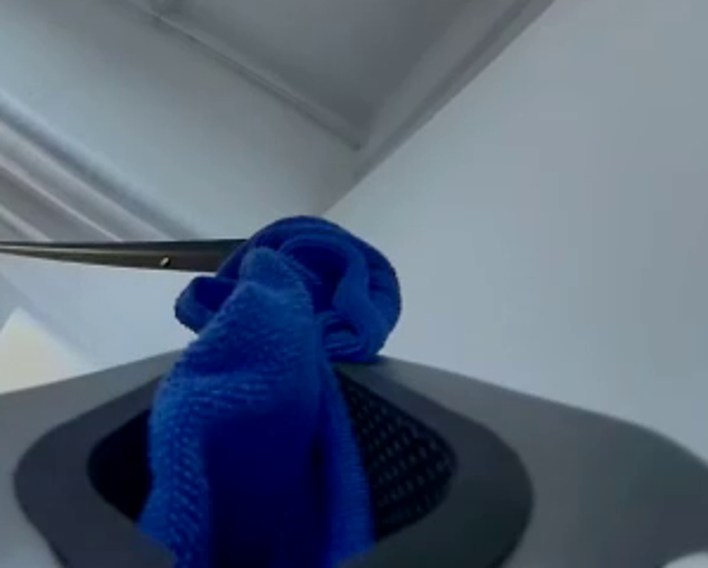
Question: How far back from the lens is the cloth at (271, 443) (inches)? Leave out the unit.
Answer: 3.1

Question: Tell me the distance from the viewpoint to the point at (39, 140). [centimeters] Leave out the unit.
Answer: 62.8

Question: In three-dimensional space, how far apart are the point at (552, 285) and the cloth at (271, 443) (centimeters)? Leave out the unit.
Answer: 45.6

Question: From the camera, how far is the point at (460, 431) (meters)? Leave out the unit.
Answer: 0.072

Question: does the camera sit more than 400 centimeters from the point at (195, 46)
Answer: no

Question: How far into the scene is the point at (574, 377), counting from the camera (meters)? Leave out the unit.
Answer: 0.384

